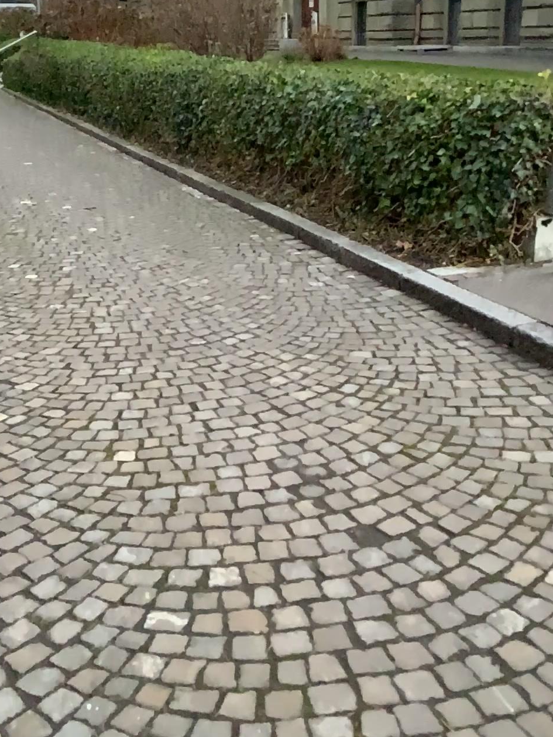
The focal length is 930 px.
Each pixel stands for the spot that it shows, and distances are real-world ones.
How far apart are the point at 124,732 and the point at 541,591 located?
115 centimetres

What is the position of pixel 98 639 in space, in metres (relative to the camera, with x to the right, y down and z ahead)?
(-0.45, 0.68, 2.40)

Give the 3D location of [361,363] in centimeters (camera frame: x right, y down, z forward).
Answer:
(39, -2, 426)

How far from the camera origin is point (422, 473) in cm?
324

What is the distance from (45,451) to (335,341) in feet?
5.41

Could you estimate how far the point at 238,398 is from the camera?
12.7 ft

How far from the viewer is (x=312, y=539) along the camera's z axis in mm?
2845

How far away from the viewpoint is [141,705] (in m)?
2.18

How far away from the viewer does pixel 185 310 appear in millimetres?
4978

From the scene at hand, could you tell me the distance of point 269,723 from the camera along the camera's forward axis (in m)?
2.11

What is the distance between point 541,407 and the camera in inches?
148

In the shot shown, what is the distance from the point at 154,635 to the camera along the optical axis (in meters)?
2.41

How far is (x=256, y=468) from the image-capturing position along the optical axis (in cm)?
328

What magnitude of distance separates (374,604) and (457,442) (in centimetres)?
109

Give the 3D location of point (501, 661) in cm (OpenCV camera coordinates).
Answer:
(54, 70, 230)
